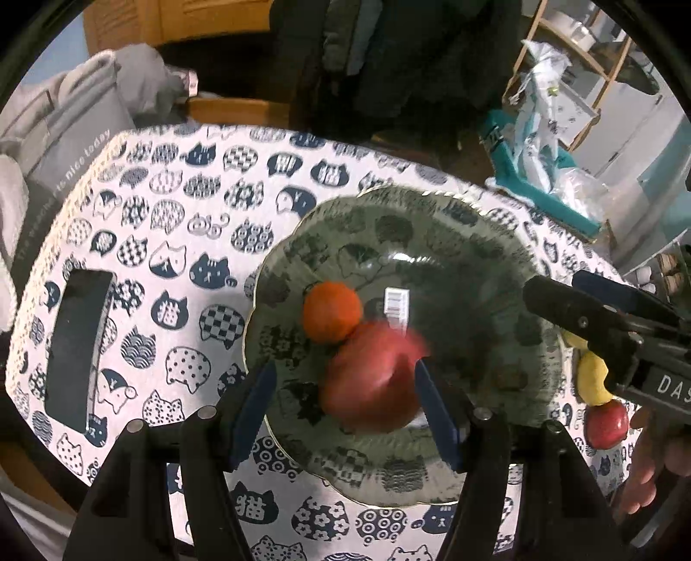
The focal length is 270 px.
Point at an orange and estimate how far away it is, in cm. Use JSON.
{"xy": [331, 311], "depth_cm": 17.1}
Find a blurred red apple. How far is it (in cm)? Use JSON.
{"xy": [371, 380], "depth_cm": 13.6}
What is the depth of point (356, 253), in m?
0.241
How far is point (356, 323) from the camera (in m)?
0.176
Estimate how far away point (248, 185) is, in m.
0.243
